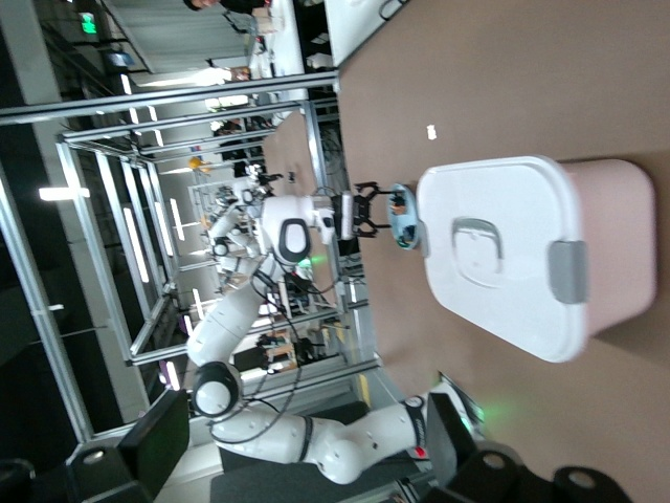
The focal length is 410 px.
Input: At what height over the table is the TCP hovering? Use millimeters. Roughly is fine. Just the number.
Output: 446
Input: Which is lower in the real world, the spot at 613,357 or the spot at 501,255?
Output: spot at 613,357
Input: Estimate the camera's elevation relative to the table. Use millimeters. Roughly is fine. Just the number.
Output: 461
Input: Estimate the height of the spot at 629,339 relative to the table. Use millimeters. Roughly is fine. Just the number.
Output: 0
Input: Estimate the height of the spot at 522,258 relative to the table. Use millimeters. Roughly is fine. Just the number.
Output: 154
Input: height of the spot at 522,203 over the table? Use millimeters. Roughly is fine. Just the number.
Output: 155
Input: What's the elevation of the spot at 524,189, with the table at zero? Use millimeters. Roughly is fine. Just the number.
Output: 155
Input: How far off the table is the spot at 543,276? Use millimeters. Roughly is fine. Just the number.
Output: 153
